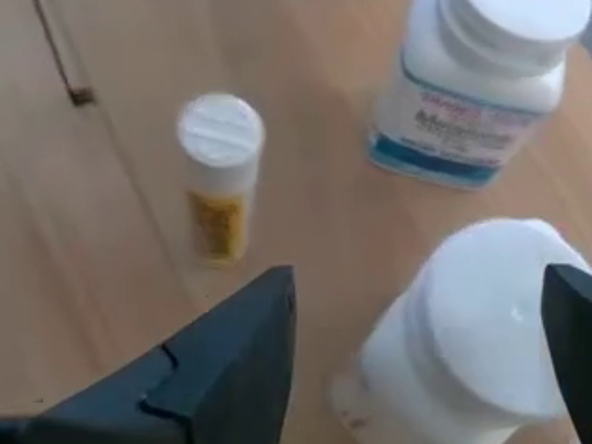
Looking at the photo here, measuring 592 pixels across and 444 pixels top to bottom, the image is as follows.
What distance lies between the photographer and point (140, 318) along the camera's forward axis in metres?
0.339

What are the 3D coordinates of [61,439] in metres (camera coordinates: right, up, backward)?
(-0.014, -0.013, -0.041)

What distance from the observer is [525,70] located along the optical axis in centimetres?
15.2

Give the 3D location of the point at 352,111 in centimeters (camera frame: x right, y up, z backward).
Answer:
(2.2, 4.2, -22.7)

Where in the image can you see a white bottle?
(482, 345)

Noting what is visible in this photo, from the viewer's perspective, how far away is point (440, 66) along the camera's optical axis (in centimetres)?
16.0

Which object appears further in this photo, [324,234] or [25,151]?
[25,151]

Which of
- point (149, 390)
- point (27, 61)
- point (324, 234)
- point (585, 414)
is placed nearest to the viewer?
point (149, 390)

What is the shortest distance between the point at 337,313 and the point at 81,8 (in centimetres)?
14.5

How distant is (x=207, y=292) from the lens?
19.5 centimetres

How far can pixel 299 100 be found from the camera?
227mm

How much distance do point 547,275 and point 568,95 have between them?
0.565ft

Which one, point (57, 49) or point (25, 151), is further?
point (57, 49)

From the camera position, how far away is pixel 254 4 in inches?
9.48

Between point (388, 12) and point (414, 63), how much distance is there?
9.7 centimetres

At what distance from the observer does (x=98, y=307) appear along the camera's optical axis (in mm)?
338

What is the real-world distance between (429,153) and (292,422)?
95 mm

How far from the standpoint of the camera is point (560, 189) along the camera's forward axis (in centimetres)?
22.6
